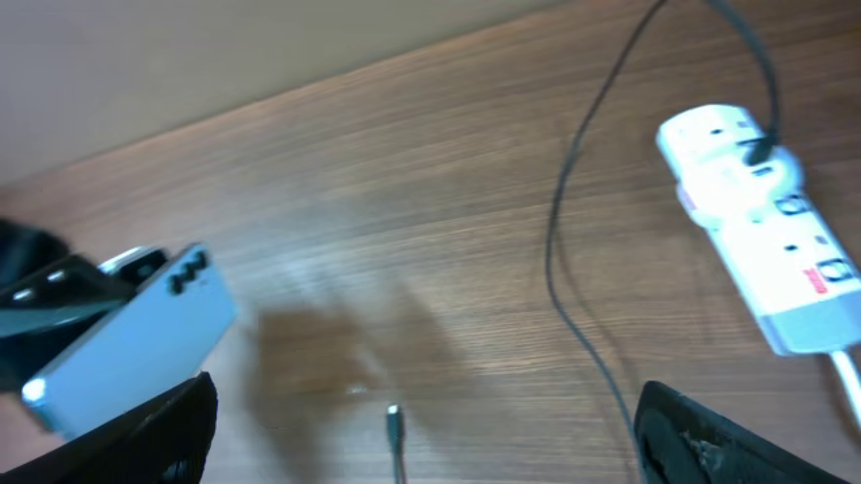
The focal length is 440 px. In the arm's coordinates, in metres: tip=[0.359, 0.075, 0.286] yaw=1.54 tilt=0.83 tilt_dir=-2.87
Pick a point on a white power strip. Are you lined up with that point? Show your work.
White power strip: pixel (787, 262)
Where the gripper would land if lowered vertically: (537, 402)
Error right in the image ~ 0.187 m
Error up in the image ~ 0.096 m
Image right, in the arm's axes = (cos(yaw), sin(yaw)) = (cos(1.54), sin(1.54)) = (0.031, 1.000)
Image up, in the arm's axes = (-sin(yaw), cos(yaw)) = (-1.000, 0.031)
Move = error right * image right + error up * image up = 0.187 * (0.031, 1.000) + 0.096 * (-1.000, 0.031) = (-0.090, 0.190) m
Goal = tip + move = (0.359, 0.075) + (-0.090, 0.190) = (0.269, 0.265) m
Length of the move = sqrt((-0.090)**2 + 0.190**2) = 0.210 m
Lined up (within 0.02 m)? 0.210 >= 0.02, so no
